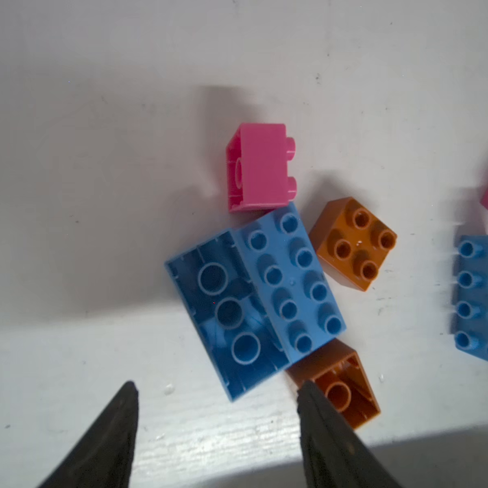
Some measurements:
Prompt: Suppose the pink brick at column 259, row 167 stays put and the brown brick at column 349, row 395 is blown toward it. Would the brown brick at column 349, row 395 drift to the right in the photo?
Response: no

Prompt: Turn this picture upside down. Is the pink brick at column 259, row 167 then on the left or right of the brown brick at column 349, row 395?
Response: right

